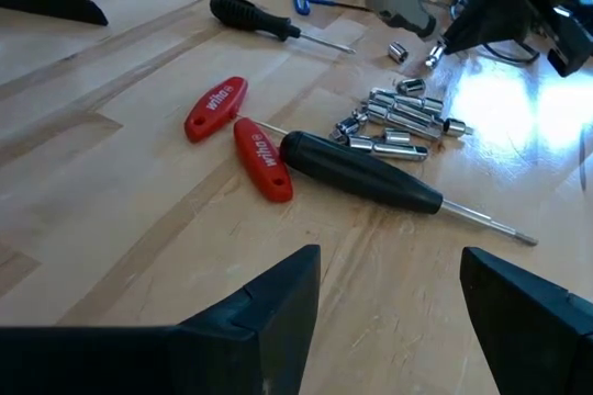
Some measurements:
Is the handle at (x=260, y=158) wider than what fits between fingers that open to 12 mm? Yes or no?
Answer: yes
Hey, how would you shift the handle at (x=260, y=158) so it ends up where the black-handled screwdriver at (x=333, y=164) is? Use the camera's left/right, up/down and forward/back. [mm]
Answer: 49 mm right, 4 mm down, 2 mm forward
